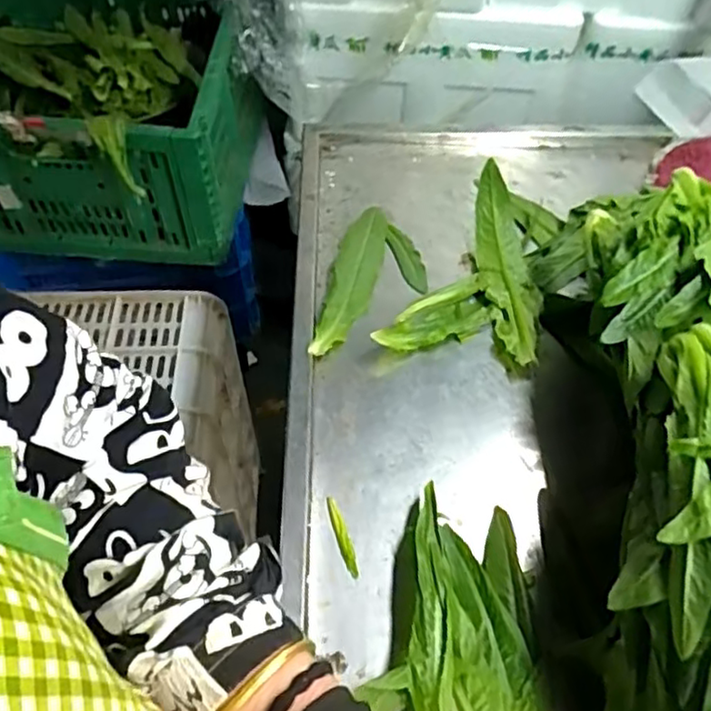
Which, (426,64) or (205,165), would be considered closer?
(205,165)

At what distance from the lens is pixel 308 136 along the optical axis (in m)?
0.781

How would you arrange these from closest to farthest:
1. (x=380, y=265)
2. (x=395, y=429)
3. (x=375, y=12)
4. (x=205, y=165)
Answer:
1. (x=395, y=429)
2. (x=380, y=265)
3. (x=205, y=165)
4. (x=375, y=12)

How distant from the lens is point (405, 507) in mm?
527

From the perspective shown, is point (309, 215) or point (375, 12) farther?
point (375, 12)

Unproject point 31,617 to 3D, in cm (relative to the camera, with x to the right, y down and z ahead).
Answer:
(-9.0, 7.3, 18.3)

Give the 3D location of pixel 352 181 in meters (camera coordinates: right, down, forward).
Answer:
(-0.004, -0.196, 0.741)

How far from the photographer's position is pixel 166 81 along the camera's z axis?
99.8 centimetres

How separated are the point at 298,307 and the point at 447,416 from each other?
0.170m

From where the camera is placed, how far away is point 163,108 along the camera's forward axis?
39.16 inches

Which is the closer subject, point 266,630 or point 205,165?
point 266,630

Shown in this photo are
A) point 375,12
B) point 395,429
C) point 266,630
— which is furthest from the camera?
point 375,12

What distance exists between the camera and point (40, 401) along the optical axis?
0.931 ft

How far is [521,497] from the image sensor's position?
1.757 ft

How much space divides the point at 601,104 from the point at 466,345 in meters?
0.641

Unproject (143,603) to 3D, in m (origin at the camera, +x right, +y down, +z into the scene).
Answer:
(-0.090, 0.105, 0.279)

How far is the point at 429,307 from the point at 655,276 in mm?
209

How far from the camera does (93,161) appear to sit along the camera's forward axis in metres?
0.813

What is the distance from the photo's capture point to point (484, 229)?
2.210 feet

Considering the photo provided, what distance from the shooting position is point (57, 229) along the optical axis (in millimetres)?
919

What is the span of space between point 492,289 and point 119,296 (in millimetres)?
549

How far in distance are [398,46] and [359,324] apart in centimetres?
50.9

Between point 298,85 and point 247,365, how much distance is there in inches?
27.98
